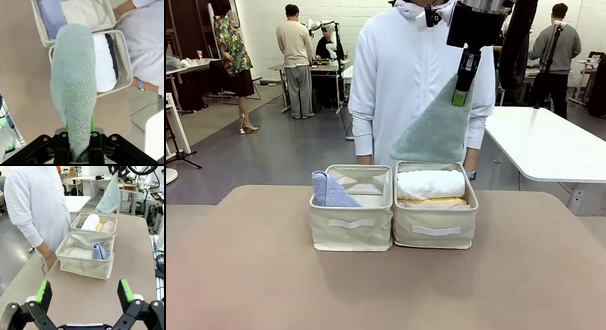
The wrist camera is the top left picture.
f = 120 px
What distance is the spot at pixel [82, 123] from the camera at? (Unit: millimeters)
roughly 104 millimeters
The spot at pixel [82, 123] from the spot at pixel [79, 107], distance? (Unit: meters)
roughly 0.016 meters
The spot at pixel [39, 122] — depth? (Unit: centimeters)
roughly 55.2 centimeters
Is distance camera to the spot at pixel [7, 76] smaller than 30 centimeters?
no
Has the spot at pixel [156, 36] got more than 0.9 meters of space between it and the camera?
no
